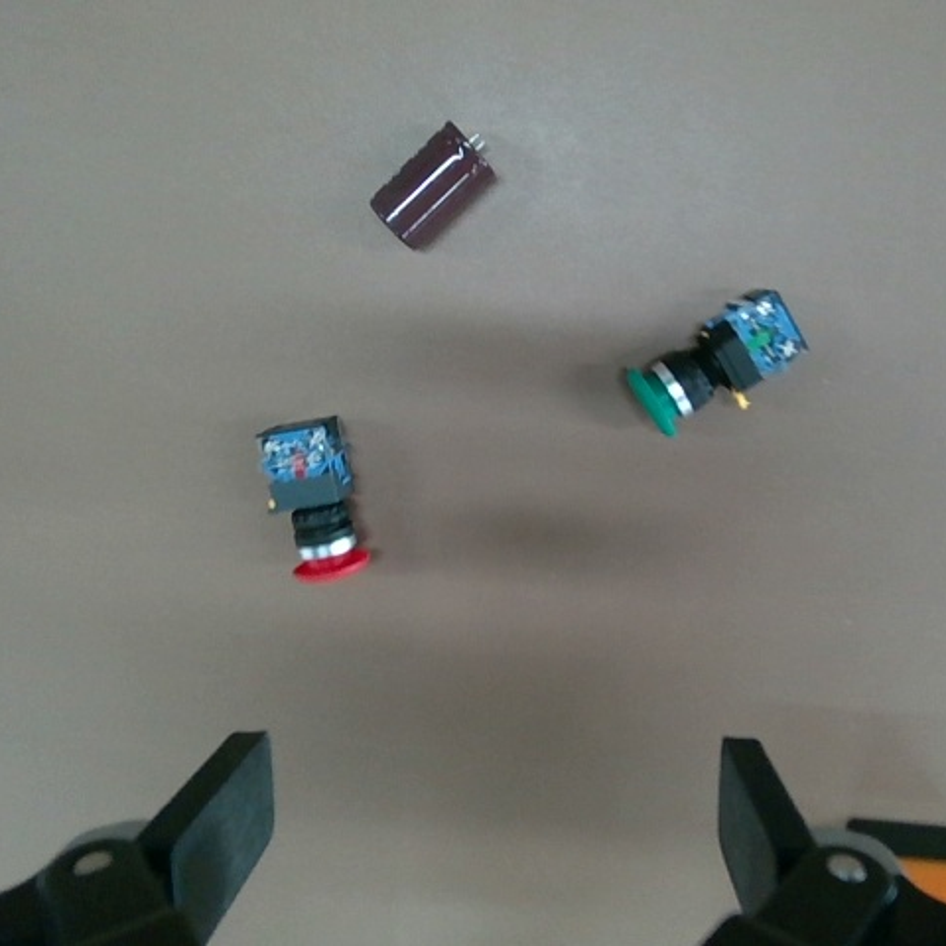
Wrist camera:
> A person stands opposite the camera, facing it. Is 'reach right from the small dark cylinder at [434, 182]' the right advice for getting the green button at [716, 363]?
No
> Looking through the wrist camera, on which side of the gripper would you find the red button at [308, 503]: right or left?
Left
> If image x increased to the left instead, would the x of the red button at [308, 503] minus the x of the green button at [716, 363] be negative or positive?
Positive
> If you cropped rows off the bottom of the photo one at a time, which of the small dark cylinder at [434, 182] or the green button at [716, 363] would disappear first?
The green button
